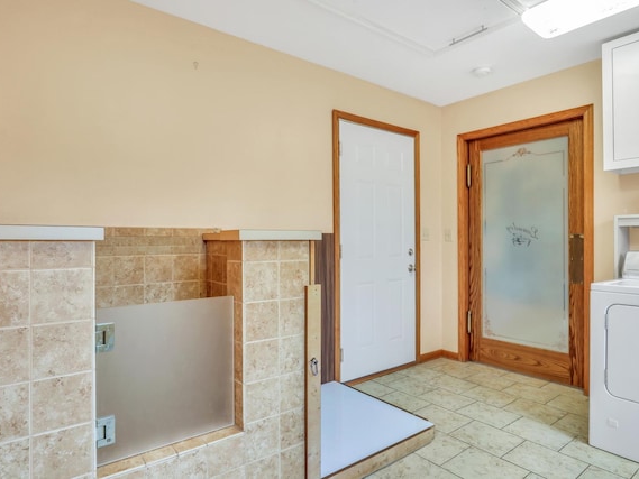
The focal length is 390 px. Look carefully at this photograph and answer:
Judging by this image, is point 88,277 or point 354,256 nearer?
point 88,277

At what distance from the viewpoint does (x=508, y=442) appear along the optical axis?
2.25 meters

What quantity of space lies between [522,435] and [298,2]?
9.18ft

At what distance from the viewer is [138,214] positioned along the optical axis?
2.12 m

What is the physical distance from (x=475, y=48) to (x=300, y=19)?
1246 millimetres

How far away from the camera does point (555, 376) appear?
3184mm

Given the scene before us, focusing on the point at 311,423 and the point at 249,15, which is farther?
the point at 249,15

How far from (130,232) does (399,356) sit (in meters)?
2.49

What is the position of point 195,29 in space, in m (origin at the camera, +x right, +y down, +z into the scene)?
(-0.75, -1.28, 2.34)

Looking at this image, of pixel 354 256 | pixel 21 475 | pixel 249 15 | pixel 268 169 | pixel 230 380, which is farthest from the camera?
pixel 354 256

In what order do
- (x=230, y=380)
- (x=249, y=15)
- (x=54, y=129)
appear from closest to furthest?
(x=230, y=380) → (x=54, y=129) → (x=249, y=15)

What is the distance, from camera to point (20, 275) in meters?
1.04

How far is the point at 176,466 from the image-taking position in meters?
1.33

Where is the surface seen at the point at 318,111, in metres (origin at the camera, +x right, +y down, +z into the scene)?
(-0.01, -0.97, 2.96)

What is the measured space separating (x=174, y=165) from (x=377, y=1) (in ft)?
4.82

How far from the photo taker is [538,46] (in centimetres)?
268

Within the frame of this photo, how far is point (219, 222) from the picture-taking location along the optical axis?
2.42m

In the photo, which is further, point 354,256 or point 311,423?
point 354,256

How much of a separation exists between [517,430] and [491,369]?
3.79ft

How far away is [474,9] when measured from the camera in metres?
2.24

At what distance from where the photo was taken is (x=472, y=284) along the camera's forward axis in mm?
3719

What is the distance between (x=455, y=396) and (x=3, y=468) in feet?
8.85

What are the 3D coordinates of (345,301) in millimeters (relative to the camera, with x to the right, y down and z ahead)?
(202, 491, 3094)
